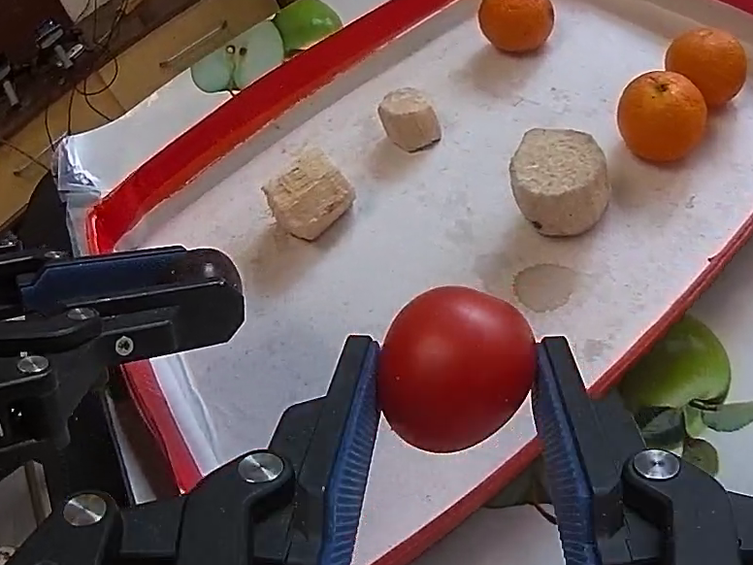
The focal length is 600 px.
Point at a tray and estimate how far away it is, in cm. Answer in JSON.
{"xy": [434, 216], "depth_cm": 23.1}
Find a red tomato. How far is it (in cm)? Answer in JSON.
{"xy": [455, 365], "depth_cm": 10.9}
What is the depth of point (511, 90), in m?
0.271
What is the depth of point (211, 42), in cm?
165.1
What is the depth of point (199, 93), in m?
0.321
